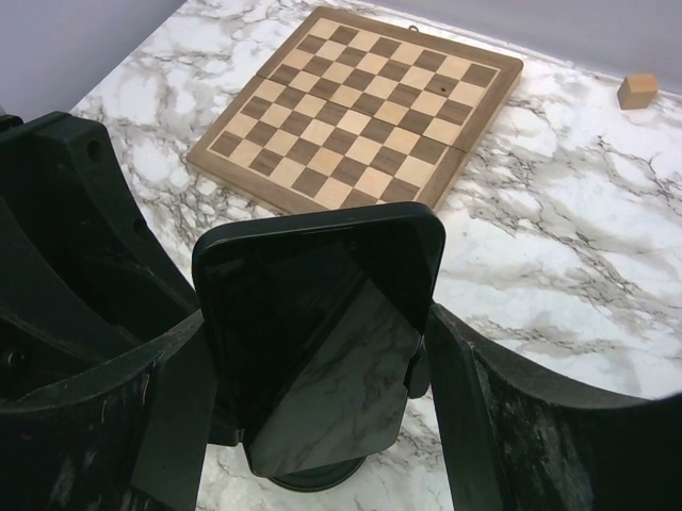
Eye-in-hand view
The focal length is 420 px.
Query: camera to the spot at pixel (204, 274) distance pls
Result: Roughly 109 mm.
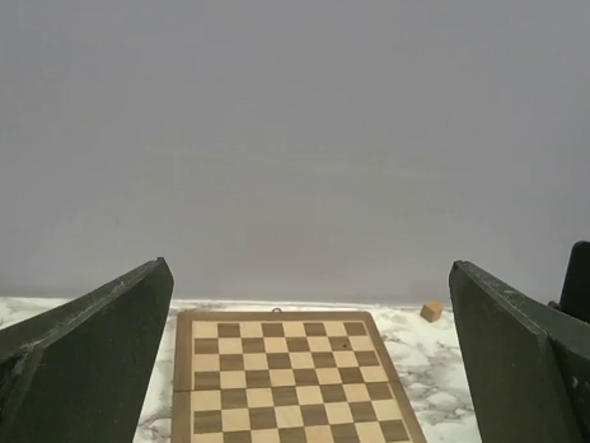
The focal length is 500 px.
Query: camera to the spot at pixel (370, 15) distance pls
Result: Roughly 605 mm.
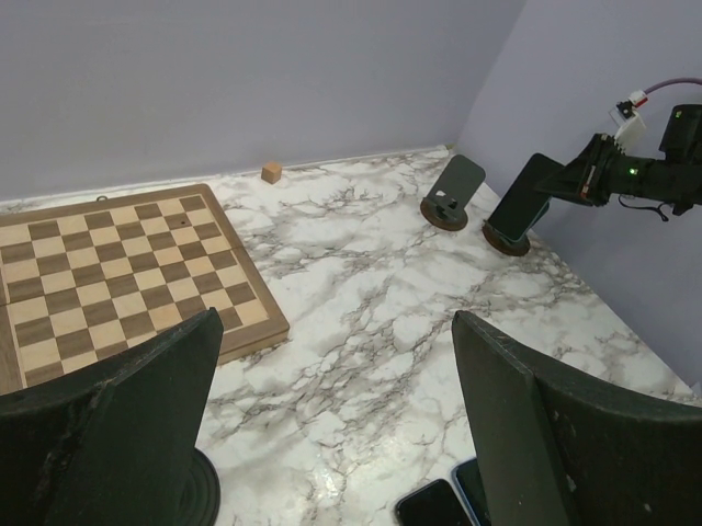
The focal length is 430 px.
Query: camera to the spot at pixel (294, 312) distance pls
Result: Roughly 576 mm.
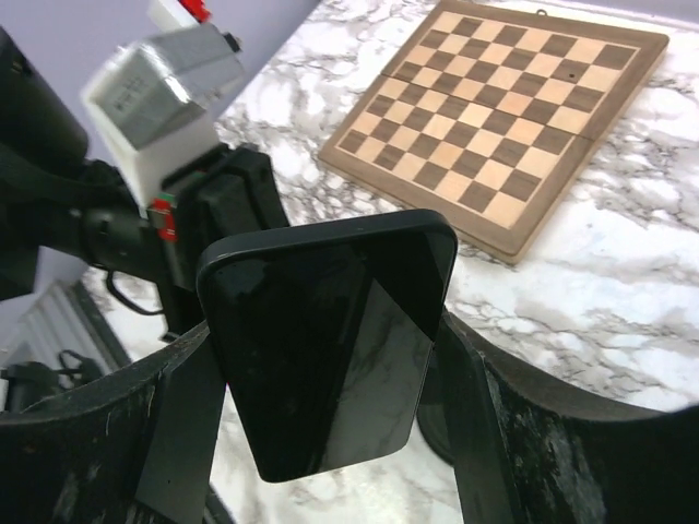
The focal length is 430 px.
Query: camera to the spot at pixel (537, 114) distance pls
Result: Roughly 455 mm.
